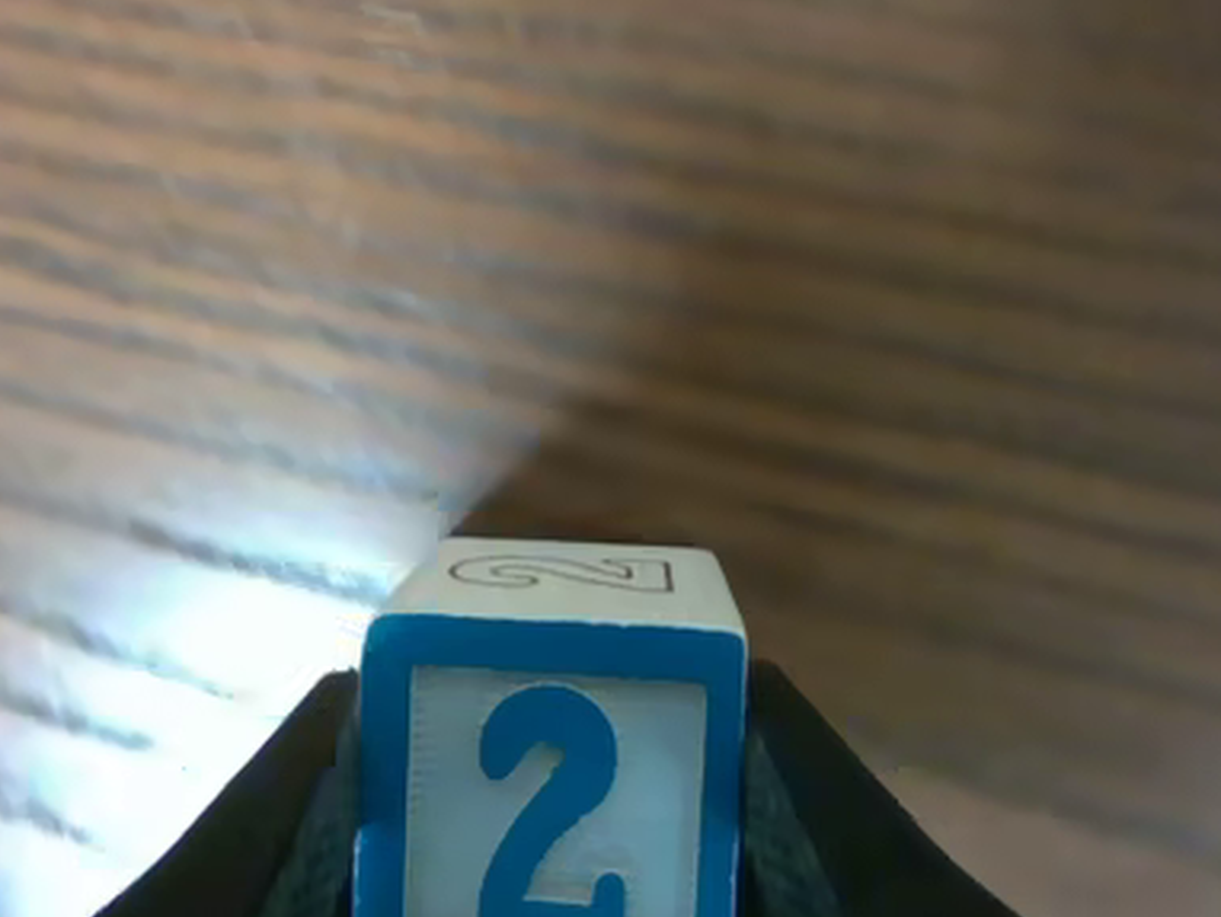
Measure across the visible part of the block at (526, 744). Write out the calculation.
Real size ~ 2.8 cm
Edges: (362, 740), (739, 751)
Size in the image = sqrt((739 - 362)**2 + (751 - 740)**2) = 377 px
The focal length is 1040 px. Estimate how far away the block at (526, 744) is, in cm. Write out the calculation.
Depth = focal length * real size / size in the image = 1040 * 2.8 / 377 = 7.7 cm
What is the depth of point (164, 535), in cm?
11.5
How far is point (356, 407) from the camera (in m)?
0.112
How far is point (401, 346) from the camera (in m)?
0.111
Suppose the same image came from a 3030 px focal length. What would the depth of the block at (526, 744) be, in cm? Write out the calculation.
Depth = focal length * real size / size in the image = 3030 * 2.8 / 377 = 22.5 cm
